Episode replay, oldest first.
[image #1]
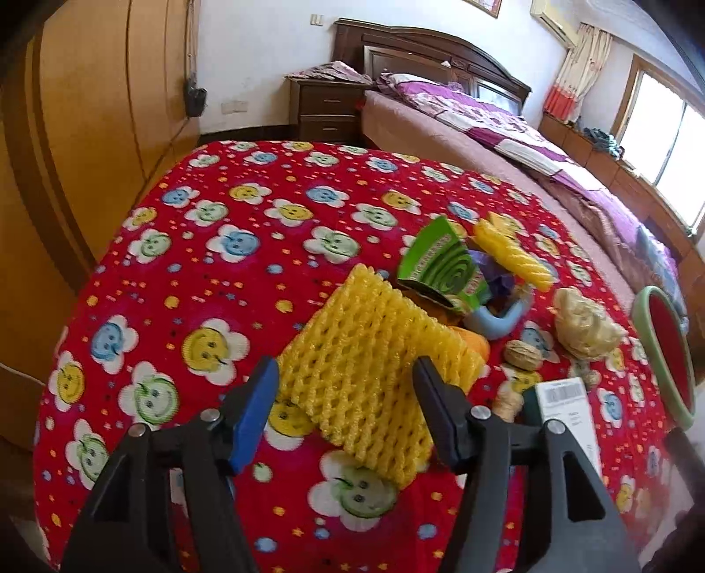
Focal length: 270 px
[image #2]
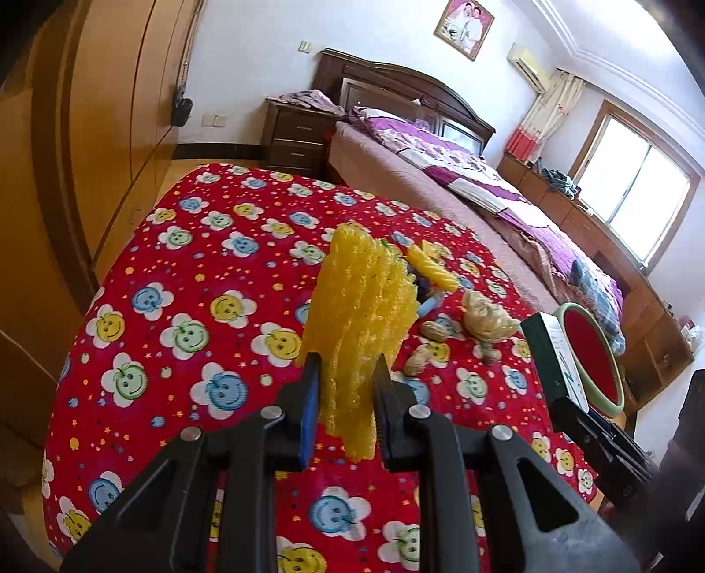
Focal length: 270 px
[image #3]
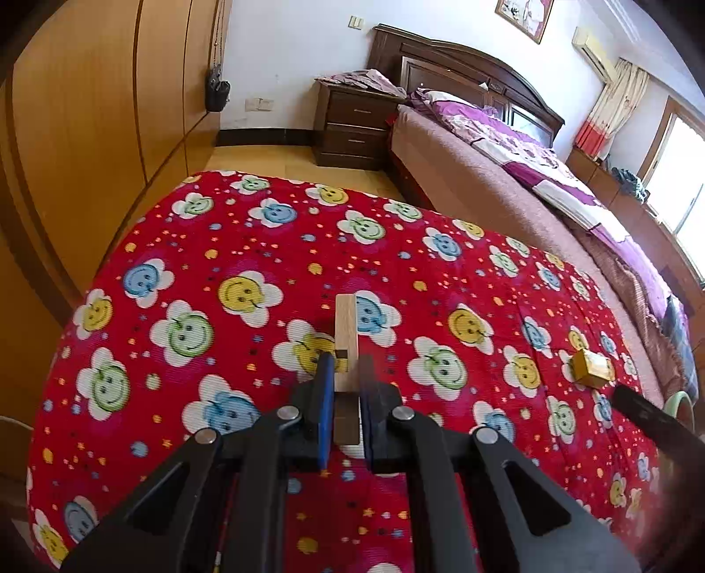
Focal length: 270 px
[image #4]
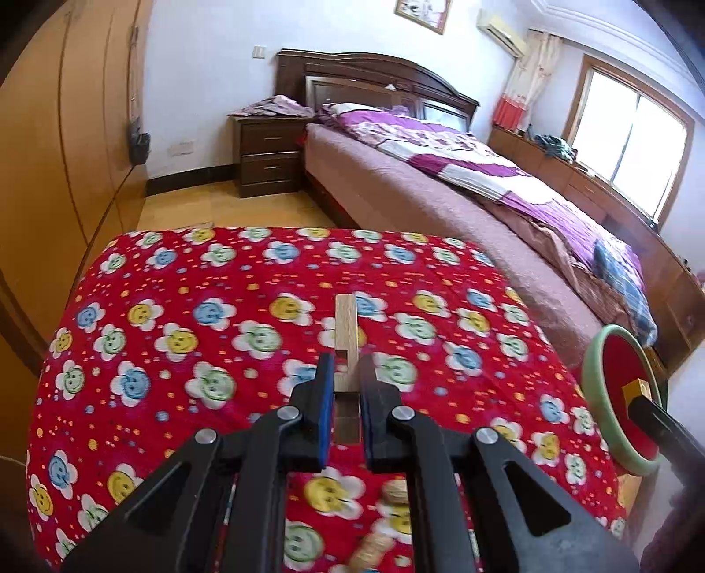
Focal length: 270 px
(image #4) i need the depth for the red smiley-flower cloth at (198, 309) 22.2 cm.
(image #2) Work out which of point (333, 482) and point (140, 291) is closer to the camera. Point (333, 482).
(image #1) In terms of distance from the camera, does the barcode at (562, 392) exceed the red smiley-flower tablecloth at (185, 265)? No.
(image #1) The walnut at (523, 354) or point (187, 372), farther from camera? The walnut at (523, 354).
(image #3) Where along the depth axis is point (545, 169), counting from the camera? 115.2 cm.
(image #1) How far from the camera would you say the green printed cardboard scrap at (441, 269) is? 16.9 cm.
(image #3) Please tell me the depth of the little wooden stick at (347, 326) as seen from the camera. 13.1 cm.
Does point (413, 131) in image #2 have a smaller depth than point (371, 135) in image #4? No.
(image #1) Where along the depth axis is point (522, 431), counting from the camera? 6.5 cm.
